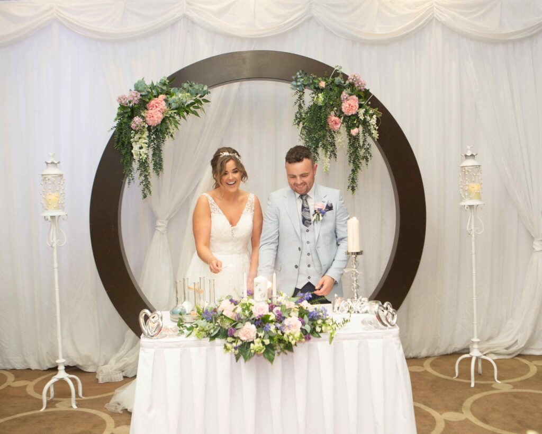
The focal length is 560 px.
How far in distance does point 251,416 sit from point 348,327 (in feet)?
2.00

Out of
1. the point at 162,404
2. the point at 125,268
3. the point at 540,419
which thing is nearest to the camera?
the point at 162,404

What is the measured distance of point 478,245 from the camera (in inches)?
185

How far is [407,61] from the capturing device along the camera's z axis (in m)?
4.56

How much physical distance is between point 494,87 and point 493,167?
66 centimetres

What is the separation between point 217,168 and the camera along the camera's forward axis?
3773 millimetres

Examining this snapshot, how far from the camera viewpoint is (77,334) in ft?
14.8

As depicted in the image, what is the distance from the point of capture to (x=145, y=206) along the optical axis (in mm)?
4508

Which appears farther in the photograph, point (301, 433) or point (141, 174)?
point (141, 174)

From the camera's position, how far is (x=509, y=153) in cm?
462

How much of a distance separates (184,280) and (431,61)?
293 centimetres

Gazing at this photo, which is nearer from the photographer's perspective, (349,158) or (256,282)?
(256,282)

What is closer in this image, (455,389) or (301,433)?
(301,433)

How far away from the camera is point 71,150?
447cm

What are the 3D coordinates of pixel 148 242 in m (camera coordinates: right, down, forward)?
(-0.99, 0.21, 4.55)

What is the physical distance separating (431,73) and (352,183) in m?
1.25

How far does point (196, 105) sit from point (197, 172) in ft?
2.28

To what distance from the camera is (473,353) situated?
4.13 meters

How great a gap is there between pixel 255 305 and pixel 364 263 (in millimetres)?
2312

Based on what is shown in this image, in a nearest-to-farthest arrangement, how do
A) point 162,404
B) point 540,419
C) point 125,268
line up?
point 162,404 → point 540,419 → point 125,268

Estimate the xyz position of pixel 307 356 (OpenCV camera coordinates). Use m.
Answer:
(0.17, 0.64, 2.56)

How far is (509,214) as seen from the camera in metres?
4.72

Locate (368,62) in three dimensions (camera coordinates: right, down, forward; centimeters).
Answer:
(79, -125, 455)
